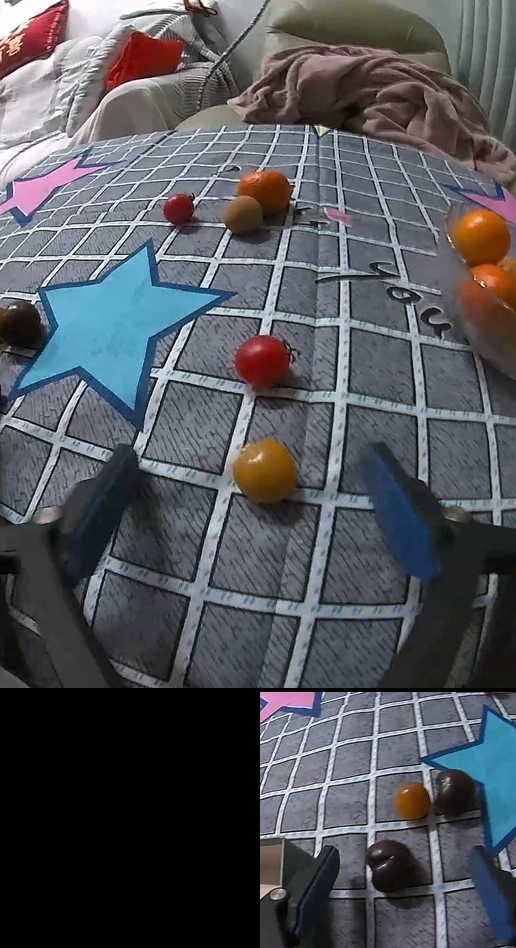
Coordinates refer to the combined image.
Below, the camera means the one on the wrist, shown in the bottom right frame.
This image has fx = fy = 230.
* **range to the yellow tomato at (412, 801):** 13.3 cm
* **the yellow tomato at (412, 801) grip opening:** 2.1 cm
* **the worktop at (364, 766) depth from viewpoint:** 17.9 cm
* **the dark fruit at (391, 869) aperture needed:** 2.4 cm
* **depth of the dark fruit at (391, 869):** 11.0 cm
